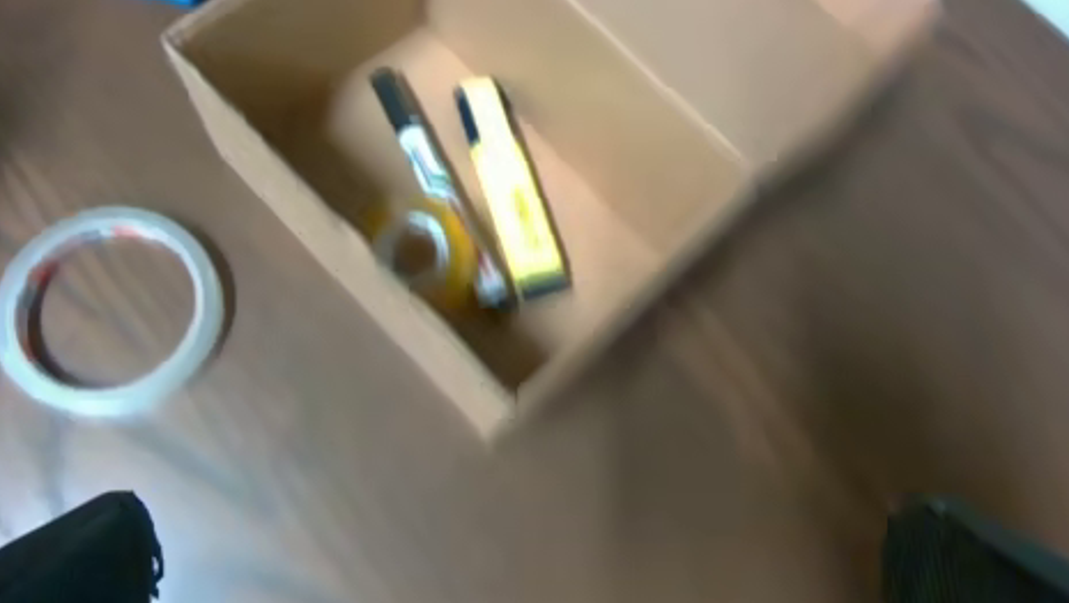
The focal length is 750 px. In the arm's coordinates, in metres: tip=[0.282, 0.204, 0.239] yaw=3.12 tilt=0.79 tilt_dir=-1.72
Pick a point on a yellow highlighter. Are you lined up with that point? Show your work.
Yellow highlighter: at (532, 249)
Spot straight below the gripper: (437, 552)
Offset right in the picture ≈ 0.038 m
Offset up in the picture ≈ 0.138 m
Picture right, in the arm's axes = (cos(yaw), sin(yaw)) = (cos(3.12), sin(3.12)) = (-1.000, 0.022)
Picture up, in the arm's axes = (-sin(yaw), cos(yaw)) = (-0.022, -1.000)
Move = offset right × picture right + offset up × picture up = 0.038 × (-1.000, 0.022) + 0.138 × (-0.022, -1.000) = (-0.041, -0.137) m
New position = tip + move = (0.282, 0.204) + (-0.041, -0.137) = (0.241, 0.067) m
Distance to move = √((-0.041)² + (-0.137)²) = 0.143 m
Lined up (within 0.02 m)? 0.143 ≥ 0.02, so no
